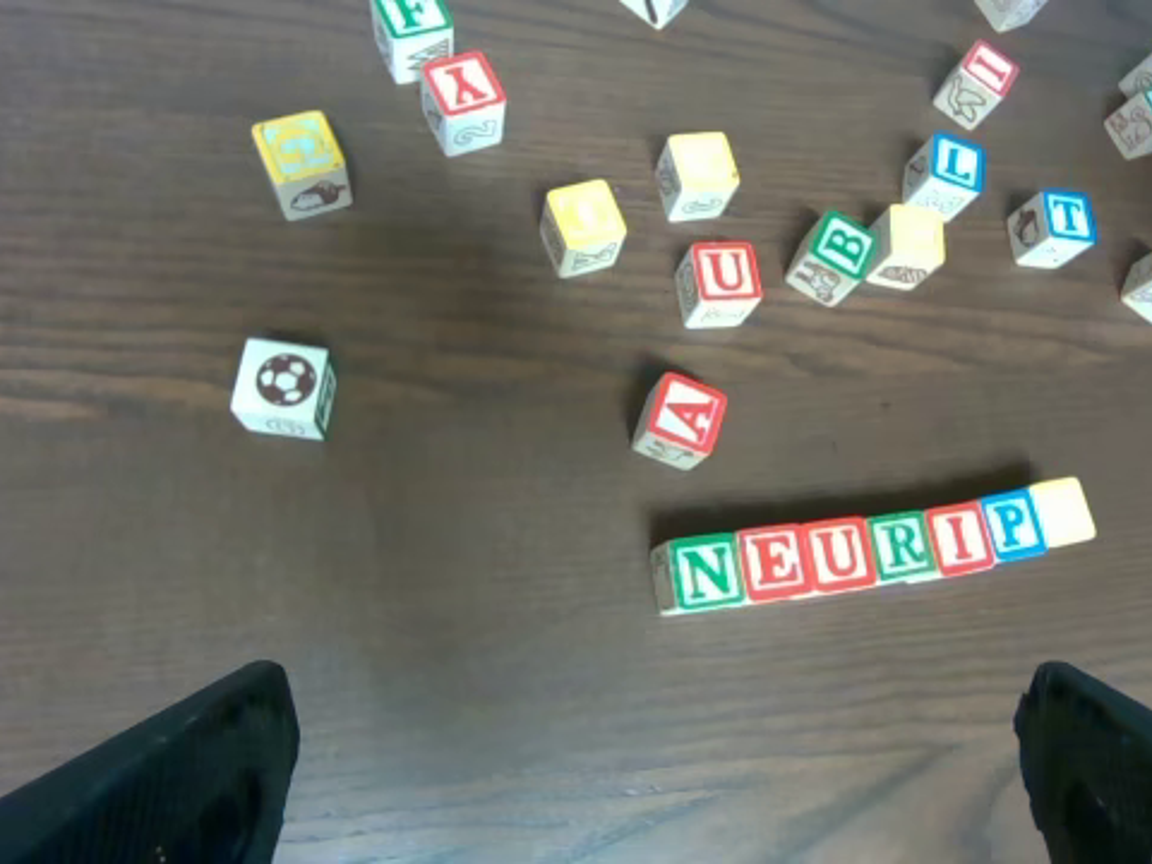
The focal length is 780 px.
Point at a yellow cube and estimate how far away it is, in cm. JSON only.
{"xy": [1059, 510], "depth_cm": 36.8}
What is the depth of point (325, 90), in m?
0.372
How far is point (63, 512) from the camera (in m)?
0.295
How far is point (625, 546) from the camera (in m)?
0.344
